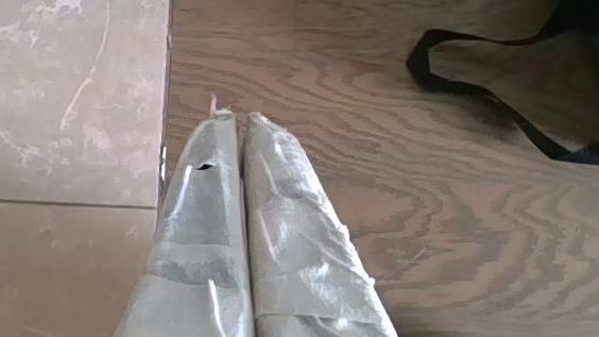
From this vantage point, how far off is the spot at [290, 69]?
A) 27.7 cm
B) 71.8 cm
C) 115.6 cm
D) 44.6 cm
B
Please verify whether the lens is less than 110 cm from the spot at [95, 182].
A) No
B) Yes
B
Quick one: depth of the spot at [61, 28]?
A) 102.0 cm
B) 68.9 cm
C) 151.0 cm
B
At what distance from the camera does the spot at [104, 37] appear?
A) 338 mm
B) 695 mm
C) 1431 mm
B
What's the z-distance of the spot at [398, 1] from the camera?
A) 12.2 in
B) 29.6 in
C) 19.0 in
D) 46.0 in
B
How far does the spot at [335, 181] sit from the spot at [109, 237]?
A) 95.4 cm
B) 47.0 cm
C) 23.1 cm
C
